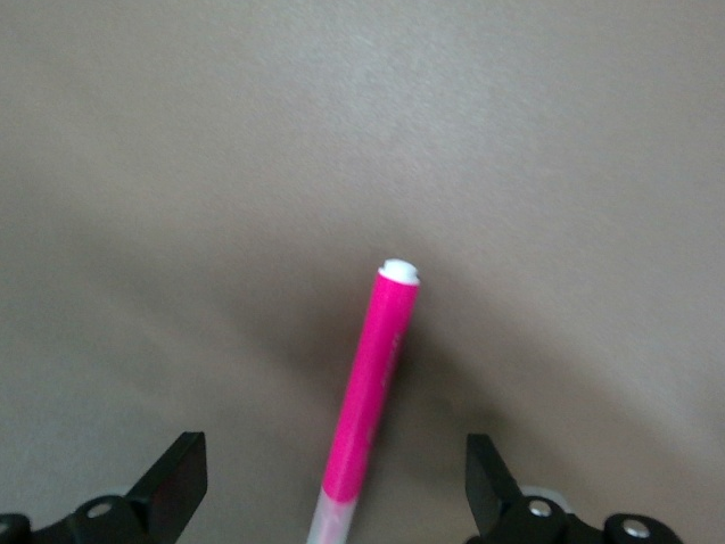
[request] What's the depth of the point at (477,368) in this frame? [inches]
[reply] 6.8 inches
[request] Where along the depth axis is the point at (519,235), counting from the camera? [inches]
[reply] 6.5 inches
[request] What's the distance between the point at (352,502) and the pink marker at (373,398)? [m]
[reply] 0.049 metres
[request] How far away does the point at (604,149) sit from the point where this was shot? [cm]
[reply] 15.7 centimetres
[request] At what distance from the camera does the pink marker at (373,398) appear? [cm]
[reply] 16.5 centimetres
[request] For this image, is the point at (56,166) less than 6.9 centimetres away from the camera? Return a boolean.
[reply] false
